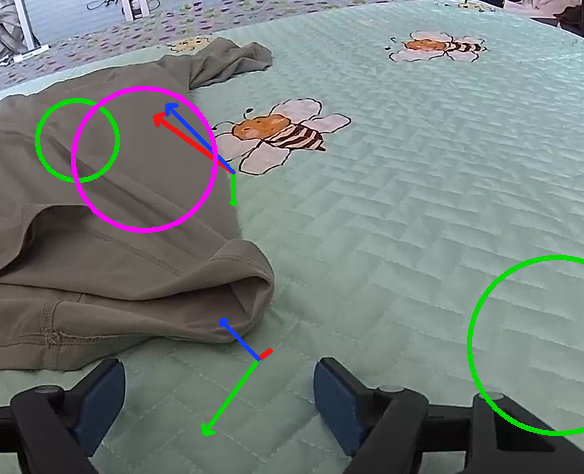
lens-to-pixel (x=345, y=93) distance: 0.41 metres.
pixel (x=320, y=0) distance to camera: 1.08 metres.
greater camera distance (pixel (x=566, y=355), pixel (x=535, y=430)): Pixel (x=566, y=355).
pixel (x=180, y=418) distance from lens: 0.15 metres.
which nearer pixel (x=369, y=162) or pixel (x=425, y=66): Pixel (x=369, y=162).
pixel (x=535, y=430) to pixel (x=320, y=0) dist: 1.20 metres.
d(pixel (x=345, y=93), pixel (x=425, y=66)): 0.13 metres.
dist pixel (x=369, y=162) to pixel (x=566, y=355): 0.18 metres.
